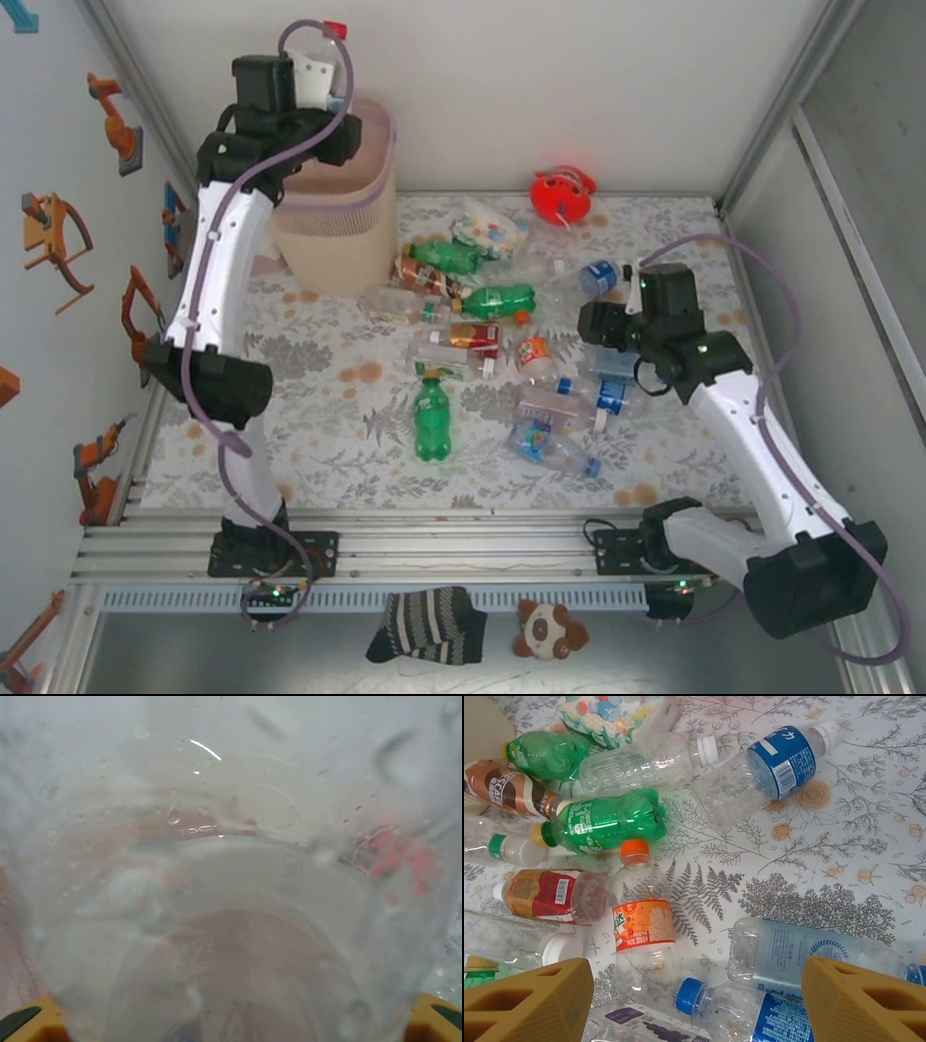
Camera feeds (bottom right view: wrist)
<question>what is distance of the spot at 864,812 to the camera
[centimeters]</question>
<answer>~29.8 centimetres</answer>
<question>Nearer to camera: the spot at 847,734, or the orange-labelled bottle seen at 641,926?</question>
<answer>the orange-labelled bottle seen at 641,926</answer>
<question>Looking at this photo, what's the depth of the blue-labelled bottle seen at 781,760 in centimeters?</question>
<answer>~27.1 centimetres</answer>
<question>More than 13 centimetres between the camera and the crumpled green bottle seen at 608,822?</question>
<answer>yes</answer>
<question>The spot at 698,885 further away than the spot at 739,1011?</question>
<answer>yes</answer>
